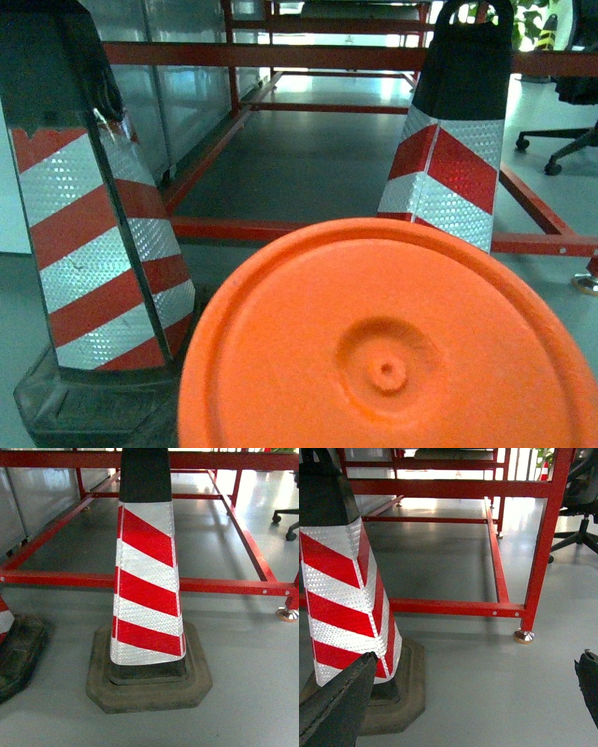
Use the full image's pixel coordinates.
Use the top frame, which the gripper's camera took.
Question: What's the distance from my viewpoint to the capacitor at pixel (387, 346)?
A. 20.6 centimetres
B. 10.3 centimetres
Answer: B

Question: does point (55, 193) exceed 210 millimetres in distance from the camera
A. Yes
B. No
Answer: A

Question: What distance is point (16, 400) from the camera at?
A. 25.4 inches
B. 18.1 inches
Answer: A

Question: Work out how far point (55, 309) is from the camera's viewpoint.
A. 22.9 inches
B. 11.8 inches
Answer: A

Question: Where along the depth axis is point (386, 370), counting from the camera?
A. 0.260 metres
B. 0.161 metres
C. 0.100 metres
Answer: C

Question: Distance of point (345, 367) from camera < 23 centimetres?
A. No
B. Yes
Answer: B

